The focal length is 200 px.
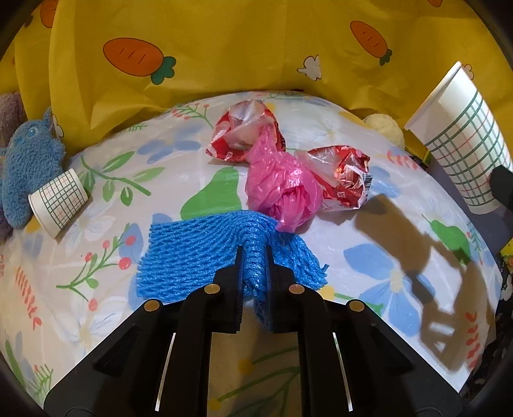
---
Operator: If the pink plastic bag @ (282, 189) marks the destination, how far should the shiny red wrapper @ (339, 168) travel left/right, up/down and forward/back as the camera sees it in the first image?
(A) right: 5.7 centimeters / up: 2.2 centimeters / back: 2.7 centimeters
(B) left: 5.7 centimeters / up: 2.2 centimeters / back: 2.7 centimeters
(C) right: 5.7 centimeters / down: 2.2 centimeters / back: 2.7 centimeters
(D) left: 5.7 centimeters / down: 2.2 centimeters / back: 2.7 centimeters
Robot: D
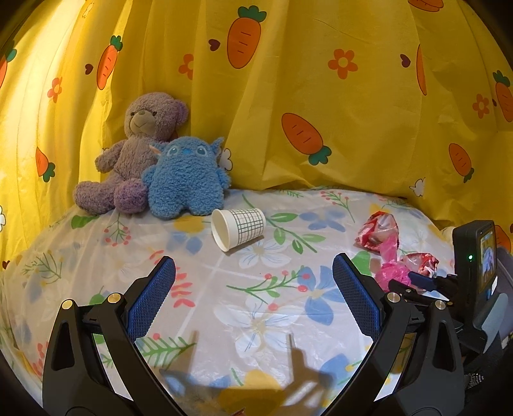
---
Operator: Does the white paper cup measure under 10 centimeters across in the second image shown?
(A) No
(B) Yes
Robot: B
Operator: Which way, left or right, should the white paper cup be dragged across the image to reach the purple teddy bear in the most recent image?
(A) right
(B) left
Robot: B
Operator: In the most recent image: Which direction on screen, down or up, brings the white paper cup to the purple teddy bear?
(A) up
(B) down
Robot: A
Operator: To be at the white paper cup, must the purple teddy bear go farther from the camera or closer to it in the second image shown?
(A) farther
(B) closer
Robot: B
